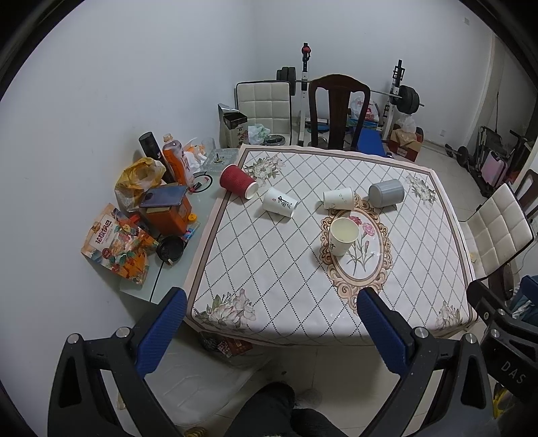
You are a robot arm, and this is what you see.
Input: Which side of the small white cup at (344,231), right or left from the camera's view, can a gripper come in from sideways with no risk of bumping the red ribbed cup at (236,181)?
Output: right
Input: To put the red ribbed cup at (236,181) on the opposite side of the small white cup at (344,231) in the camera's view, should it be moved left or right?
Output: right
